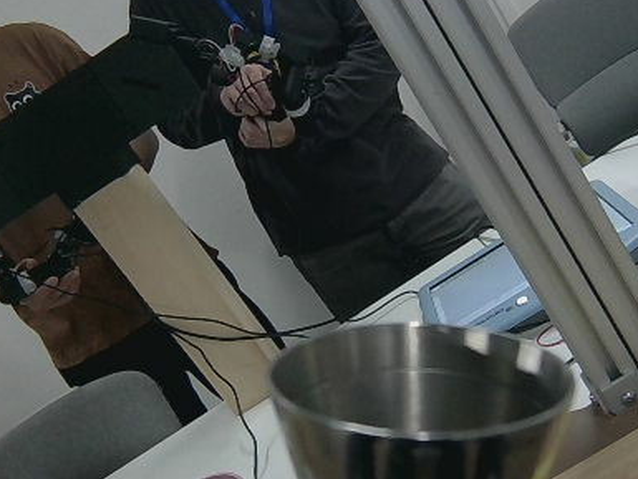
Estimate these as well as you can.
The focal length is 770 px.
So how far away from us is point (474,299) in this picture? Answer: 3.2 ft
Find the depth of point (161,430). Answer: 4.3 ft
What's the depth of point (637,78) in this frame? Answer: 6.5 ft
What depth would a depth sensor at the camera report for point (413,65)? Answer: 1.5 ft
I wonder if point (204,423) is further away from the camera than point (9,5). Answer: no
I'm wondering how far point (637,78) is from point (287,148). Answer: 3.5 ft
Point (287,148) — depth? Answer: 4.6 ft
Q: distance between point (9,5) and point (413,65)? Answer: 6.9 ft
